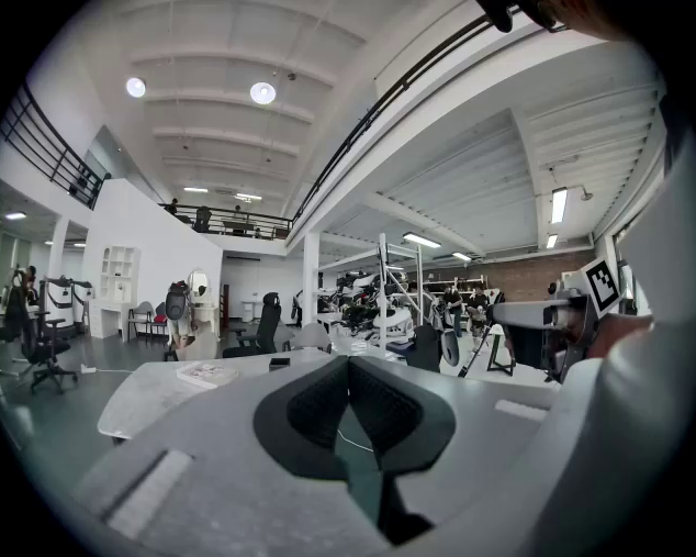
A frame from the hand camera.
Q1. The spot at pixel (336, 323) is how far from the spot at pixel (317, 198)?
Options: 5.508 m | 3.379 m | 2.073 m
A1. 2.073 m

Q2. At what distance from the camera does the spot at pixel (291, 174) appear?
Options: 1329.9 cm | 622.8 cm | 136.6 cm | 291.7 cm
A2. 622.8 cm

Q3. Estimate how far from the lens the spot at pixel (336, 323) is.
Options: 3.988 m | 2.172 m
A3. 2.172 m

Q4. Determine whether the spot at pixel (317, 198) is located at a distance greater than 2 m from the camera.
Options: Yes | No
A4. Yes

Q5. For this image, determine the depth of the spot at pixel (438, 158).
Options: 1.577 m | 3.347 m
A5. 1.577 m

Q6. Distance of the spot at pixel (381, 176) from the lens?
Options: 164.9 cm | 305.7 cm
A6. 164.9 cm

